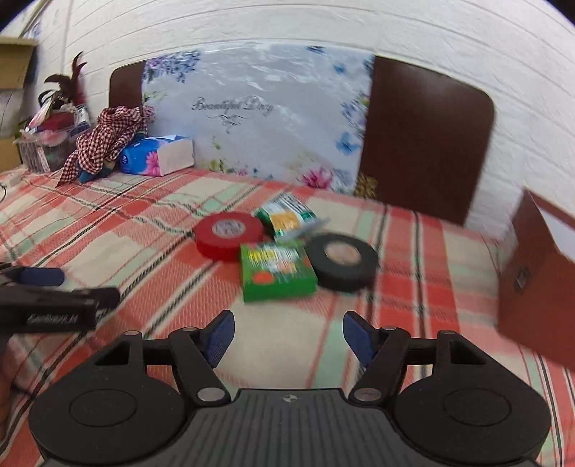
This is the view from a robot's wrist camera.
### Less than 30 centimetres from the camera: is that where the spot at [154, 286] is?
Yes.

### the depth at the spot at [192, 53]? I need it in centimetres.
~38.6 centimetres.

### The spot at [327, 204] — depth? I need it in centimetres.
~37.9 centimetres.

### The spot at [210, 251] or the spot at [348, 85]: which one is farther away from the camera?
The spot at [348, 85].

### Report the depth value at the spot at [378, 85]. I need it in centimetres.
~33.7 centimetres.

### What's the length of the vector from the spot at [378, 85] to the spot at [355, 164]? I need it in centimetres.
~13.9 centimetres.

### distance the spot at [210, 251] and the spot at [192, 53]
I need it in centimetres.
~42.5 centimetres.

### depth of the spot at [355, 164]
I need it in centimetres.
~41.3 centimetres.

